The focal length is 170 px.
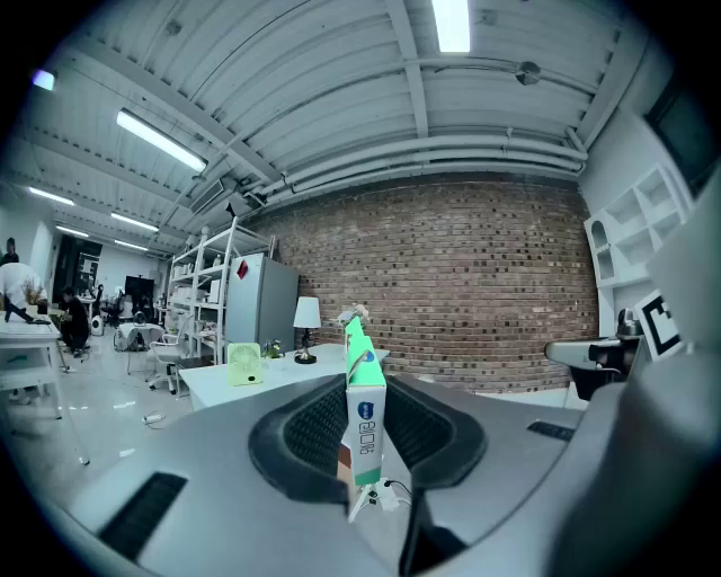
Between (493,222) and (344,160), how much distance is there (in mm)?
1578

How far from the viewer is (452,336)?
4.404 ft

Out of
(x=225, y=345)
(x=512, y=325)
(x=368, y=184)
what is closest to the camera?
(x=512, y=325)

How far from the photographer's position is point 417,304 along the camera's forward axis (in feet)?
4.85

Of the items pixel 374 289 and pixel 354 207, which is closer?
pixel 374 289

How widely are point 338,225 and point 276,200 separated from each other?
1.05 meters

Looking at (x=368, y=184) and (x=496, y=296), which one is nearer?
(x=496, y=296)

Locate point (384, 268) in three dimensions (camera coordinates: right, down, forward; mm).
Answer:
(212, -203, 1623)

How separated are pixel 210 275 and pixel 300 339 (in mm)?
1584

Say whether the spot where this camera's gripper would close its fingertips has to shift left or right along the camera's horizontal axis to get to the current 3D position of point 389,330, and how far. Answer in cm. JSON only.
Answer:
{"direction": "right", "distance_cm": 23.6}

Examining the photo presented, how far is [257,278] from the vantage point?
1.36m

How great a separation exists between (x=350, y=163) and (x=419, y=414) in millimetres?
2168

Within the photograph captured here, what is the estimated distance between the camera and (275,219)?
7.508ft

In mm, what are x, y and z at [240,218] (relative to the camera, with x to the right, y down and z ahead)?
(-2092, -1234, 2435)

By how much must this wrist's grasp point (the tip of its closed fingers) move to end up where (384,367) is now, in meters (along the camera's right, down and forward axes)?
(0.197, 0.675, 1.391)

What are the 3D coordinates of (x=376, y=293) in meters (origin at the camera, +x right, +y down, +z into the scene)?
(0.135, 0.035, 1.618)

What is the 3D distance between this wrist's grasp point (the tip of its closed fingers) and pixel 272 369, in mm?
850

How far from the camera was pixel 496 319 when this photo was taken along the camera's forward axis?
4.034ft

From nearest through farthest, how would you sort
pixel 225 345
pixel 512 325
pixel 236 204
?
1. pixel 512 325
2. pixel 225 345
3. pixel 236 204

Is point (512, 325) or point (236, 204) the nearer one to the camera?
point (512, 325)

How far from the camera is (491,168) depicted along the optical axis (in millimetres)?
1315

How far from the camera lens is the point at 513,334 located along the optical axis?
3.804 ft

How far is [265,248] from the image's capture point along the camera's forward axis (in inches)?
84.78

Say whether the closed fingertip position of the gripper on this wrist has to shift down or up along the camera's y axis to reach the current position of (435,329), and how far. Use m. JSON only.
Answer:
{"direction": "down", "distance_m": 0.293}

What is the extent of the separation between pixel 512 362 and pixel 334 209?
2425 millimetres

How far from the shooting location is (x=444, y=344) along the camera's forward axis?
135.6 centimetres

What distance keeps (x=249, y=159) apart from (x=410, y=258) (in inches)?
88.63
